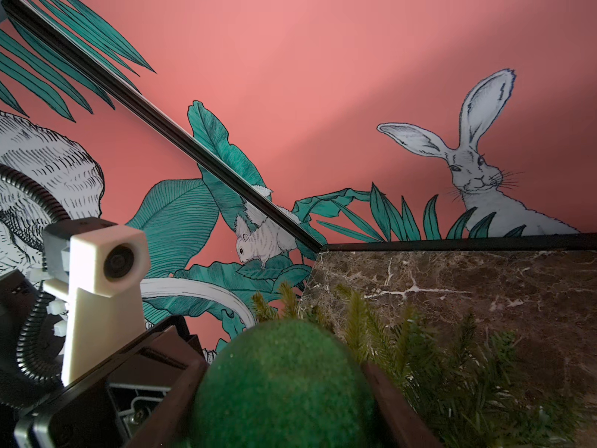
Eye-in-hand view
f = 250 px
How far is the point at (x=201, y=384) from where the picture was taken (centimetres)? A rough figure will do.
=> Measured from the camera, the point at (x=201, y=384) is 7 centimetres away.
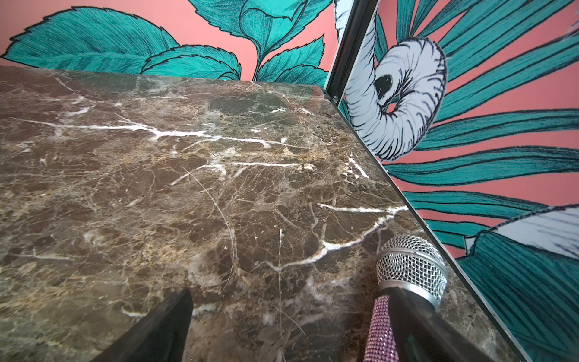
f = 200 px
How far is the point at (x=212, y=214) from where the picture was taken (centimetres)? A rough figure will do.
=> Measured from the camera, the point at (x=212, y=214) is 19 centimetres away.
